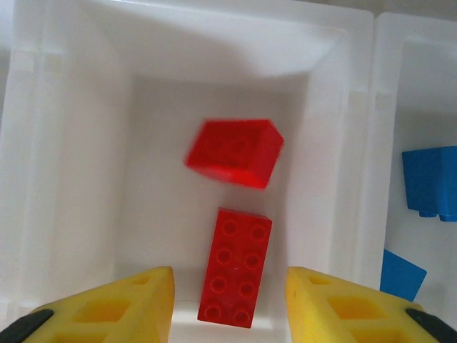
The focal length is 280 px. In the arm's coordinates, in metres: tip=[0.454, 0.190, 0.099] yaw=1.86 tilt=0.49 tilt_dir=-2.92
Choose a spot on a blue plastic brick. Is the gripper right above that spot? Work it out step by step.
Blue plastic brick: pixel (429, 168)
Going straight down, the gripper lands at: (225, 240)
Offset right in the image ≈ 0.120 m
Offset up in the image ≈ 0.042 m
Image right, in the arm's axes = (cos(yaw), sin(yaw)) = (cos(1.86), sin(1.86)) = (-0.285, 0.958)
Image up, in the arm's axes = (-sin(yaw), cos(yaw)) = (-0.958, -0.285)
Move = offset right × image right + offset up × image up = 0.120 × (-0.285, 0.958) + 0.042 × (-0.958, -0.285) = (-0.074, 0.103) m
Target = tip + move = (0.454, 0.190) + (-0.074, 0.103) = (0.380, 0.293) m
Distance to move = √((-0.074)² + 0.103²) = 0.127 m
Lined up (within 0.02 m)? 0.127 ≥ 0.02, so no
